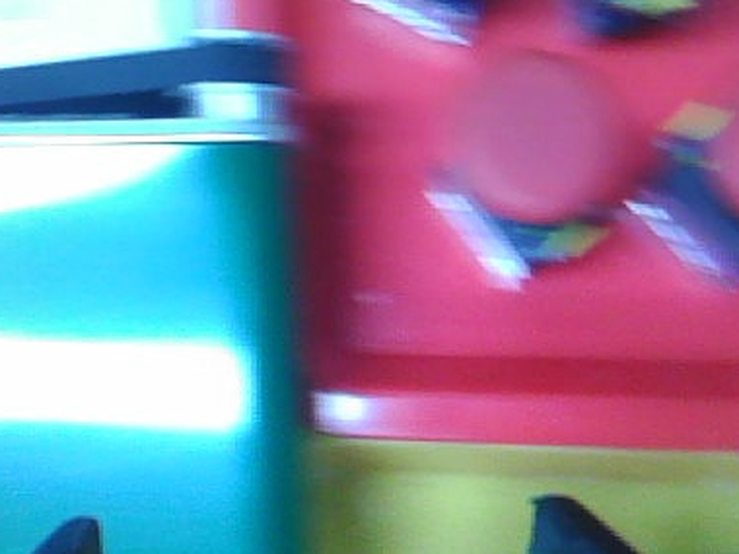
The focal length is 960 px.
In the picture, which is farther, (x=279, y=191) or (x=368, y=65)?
(x=368, y=65)

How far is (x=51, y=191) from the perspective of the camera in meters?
0.22

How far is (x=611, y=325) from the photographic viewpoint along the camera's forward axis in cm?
28.2

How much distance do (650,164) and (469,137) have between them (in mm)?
90

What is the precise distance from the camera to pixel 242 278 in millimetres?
221

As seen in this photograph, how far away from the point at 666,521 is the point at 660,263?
7.4 centimetres

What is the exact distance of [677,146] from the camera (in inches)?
9.62

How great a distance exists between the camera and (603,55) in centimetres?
28.9

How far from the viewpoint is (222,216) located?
222 mm

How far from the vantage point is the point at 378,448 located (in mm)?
280

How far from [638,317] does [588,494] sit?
53 mm

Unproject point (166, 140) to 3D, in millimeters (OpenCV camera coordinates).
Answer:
(-47, -32, 223)

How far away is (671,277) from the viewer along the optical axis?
282 mm

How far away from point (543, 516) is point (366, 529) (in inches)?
7.05

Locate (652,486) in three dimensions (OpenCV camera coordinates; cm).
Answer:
(8.0, 6.0, 27.8)

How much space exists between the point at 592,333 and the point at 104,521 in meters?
0.15

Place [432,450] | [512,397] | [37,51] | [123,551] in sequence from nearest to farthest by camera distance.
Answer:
1. [123,551]
2. [512,397]
3. [432,450]
4. [37,51]

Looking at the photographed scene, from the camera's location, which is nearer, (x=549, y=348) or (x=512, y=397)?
(x=512, y=397)

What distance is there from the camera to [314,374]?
0.26m

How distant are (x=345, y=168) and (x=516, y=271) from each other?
0.06 meters

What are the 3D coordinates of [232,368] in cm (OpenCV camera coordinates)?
(-3.2, 2.1, 21.9)

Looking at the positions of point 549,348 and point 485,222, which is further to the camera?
point 549,348

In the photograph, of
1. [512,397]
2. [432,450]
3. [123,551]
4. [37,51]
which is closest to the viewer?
[123,551]
